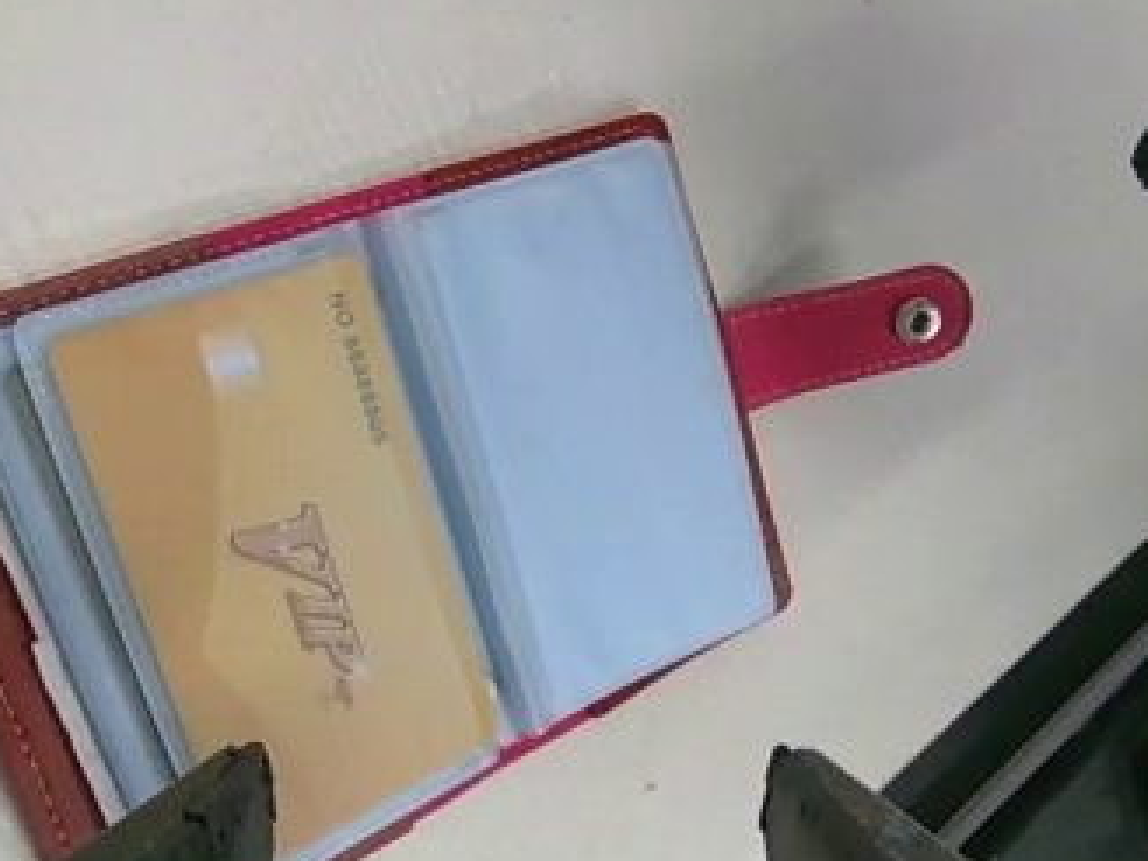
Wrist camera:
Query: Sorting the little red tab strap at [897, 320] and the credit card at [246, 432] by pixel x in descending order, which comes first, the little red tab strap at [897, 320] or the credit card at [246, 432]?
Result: the little red tab strap
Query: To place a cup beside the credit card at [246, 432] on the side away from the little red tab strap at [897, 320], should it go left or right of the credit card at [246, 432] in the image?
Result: left
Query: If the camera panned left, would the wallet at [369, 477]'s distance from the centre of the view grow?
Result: no
